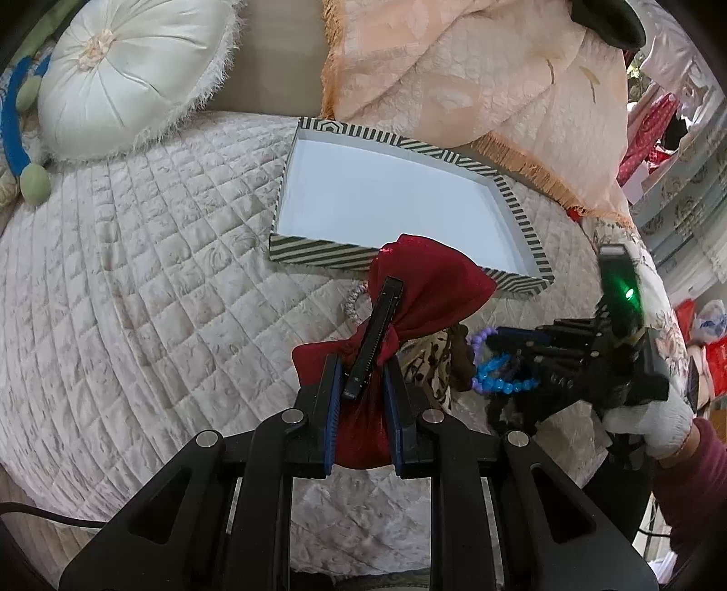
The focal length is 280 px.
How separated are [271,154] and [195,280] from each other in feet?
0.68

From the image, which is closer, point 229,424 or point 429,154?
point 229,424

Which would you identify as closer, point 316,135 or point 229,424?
point 229,424

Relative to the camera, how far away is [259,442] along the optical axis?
0.07 meters

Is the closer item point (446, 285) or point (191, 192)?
point (446, 285)

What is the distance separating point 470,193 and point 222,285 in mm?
367

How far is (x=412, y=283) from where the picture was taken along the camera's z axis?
114 mm

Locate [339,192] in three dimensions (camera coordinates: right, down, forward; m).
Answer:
(-0.023, -0.120, 0.304)

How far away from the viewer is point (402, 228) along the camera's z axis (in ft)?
0.99

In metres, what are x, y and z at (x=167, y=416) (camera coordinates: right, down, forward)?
(-0.133, 0.082, 0.149)

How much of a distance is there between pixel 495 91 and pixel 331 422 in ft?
1.72

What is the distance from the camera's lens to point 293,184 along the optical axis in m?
0.29

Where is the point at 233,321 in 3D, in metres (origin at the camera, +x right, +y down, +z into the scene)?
(-0.098, 0.018, 0.202)

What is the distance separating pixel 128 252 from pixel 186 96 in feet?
0.76

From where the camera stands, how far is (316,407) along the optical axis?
0.08 m

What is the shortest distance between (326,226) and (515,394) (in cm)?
24.1

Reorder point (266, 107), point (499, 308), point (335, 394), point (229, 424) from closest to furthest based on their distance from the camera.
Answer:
point (335, 394), point (229, 424), point (499, 308), point (266, 107)

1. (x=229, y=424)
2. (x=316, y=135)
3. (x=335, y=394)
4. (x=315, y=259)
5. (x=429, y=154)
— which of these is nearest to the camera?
(x=335, y=394)

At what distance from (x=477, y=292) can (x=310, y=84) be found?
470 mm

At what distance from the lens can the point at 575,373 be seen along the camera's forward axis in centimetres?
15.5

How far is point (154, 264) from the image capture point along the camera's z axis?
20.4 cm

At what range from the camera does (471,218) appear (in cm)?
35.4

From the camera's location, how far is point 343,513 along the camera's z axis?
15.1cm
